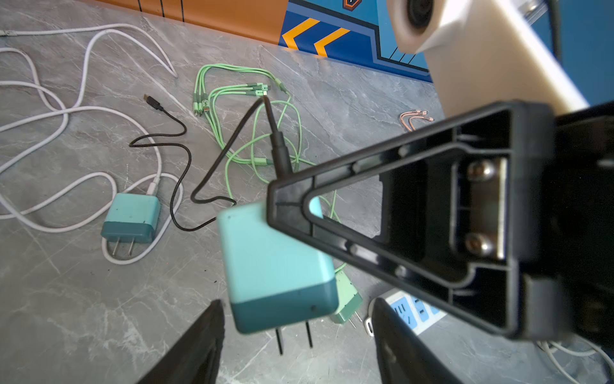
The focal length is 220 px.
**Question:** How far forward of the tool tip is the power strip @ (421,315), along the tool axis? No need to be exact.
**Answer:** 12 centimetres

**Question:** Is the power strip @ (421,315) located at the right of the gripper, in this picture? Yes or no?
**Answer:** yes

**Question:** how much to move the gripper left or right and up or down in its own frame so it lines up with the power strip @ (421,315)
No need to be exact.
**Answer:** 16 centimetres right, then 18 centimetres down

